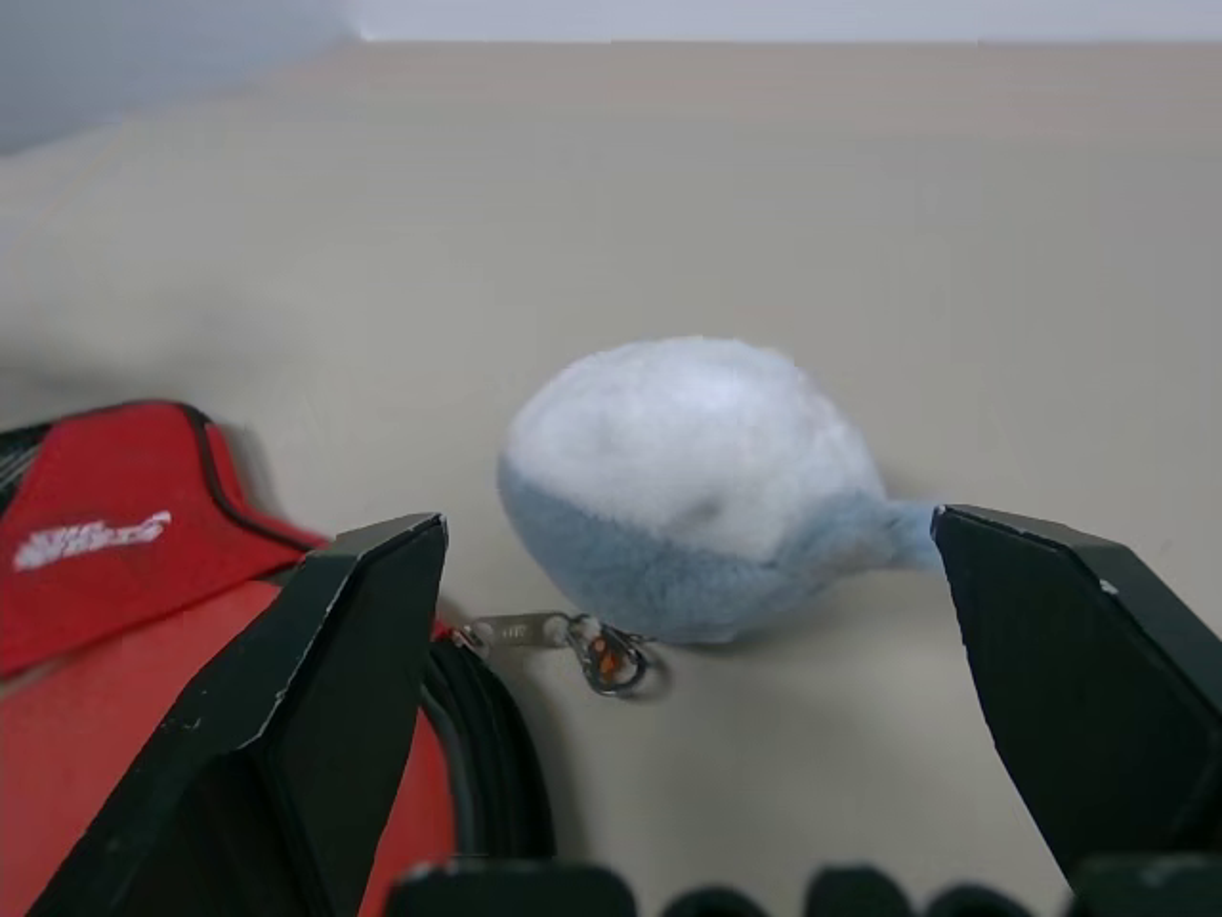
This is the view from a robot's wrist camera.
Q: distance between the white fluffy tuft at (697,440) and the fluffy charm at (690,488)? [mm] Number only.

9

I need the length of the white fluffy tuft at (697,440). [mm] Number only.

65

I'm curious how wide the fluffy charm at (690,488) is. [mm] Number only.

69

